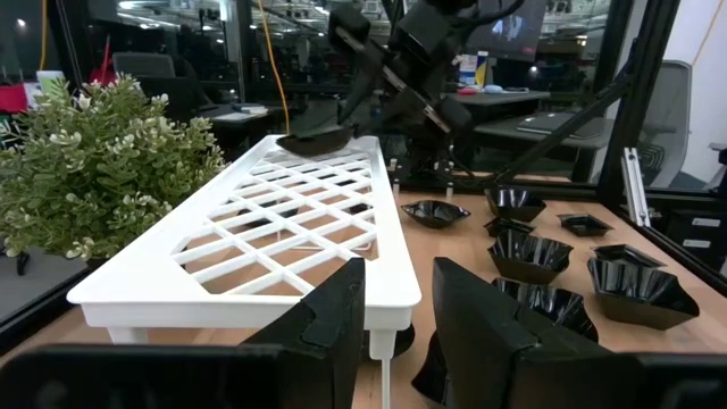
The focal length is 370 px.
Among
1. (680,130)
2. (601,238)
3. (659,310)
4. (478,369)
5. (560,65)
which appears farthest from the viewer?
(560,65)

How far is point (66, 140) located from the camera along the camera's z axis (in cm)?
25.3

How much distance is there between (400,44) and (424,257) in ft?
0.88

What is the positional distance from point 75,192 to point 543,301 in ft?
1.33

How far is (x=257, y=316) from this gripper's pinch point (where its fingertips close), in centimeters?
6.8

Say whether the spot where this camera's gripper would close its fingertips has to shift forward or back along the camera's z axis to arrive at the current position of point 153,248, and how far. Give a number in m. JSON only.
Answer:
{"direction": "forward", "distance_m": 0.076}

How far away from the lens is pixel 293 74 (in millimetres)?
3149

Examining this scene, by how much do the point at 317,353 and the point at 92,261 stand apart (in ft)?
0.98

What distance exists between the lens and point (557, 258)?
445 mm

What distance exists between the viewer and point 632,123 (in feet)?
2.11

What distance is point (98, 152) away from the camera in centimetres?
26.2

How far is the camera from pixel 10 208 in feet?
0.83

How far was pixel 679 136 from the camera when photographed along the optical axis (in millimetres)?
1381

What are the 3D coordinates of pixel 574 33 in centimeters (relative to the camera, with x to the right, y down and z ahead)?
(157.1, -132.5, 275.9)

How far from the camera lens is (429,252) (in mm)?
508

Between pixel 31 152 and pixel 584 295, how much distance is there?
0.53m

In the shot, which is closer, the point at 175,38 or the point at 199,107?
the point at 199,107

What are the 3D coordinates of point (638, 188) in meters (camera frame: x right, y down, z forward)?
(0.479, -0.036, 0.641)

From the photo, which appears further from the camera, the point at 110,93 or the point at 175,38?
the point at 175,38

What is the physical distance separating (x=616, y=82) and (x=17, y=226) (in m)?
0.81

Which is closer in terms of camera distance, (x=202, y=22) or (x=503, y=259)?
(x=503, y=259)

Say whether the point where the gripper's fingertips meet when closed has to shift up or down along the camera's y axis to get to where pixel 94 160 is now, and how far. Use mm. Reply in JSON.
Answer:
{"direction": "up", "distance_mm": 53}

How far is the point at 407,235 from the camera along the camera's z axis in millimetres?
558

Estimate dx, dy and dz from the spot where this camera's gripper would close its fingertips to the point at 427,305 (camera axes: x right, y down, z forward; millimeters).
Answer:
(54, 82, 276)

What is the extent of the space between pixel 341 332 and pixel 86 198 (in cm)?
28.9

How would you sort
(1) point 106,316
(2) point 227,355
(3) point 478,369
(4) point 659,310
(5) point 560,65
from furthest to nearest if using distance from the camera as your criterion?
(5) point 560,65
(4) point 659,310
(1) point 106,316
(3) point 478,369
(2) point 227,355

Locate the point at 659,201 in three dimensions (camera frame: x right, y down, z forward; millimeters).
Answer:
(565, -13, 703)
